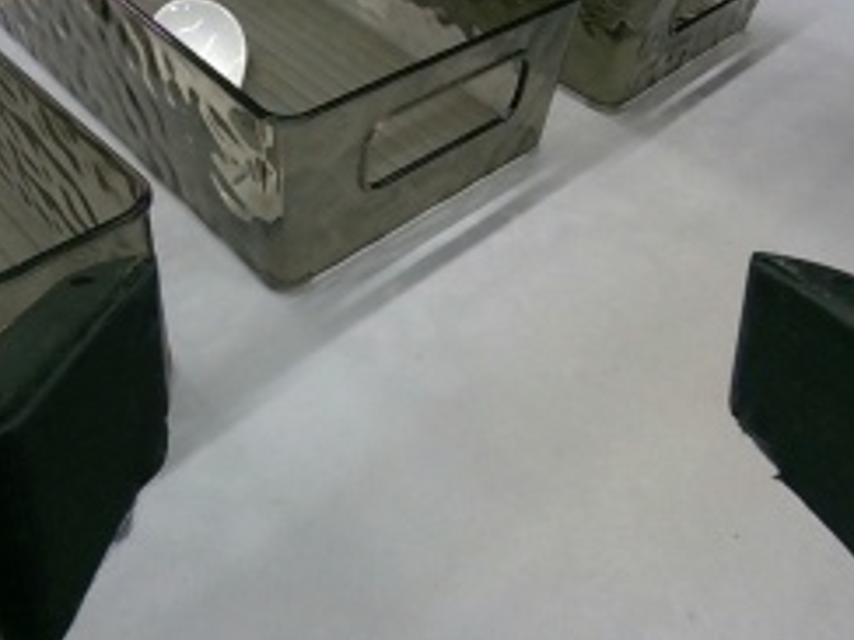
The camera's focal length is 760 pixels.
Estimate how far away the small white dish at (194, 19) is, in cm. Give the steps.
Real size: about 4.5 cm
Edges: (173, 1), (247, 60)
Size in the image = sqrt((247 - 173)^2 + (60 - 1)^2) = 95 px
Depth = focal length * real size / size in the image = 760 * 4.5 / 95 = 36.0 cm
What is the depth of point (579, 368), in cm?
25.8
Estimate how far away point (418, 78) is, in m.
0.244
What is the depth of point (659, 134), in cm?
36.1
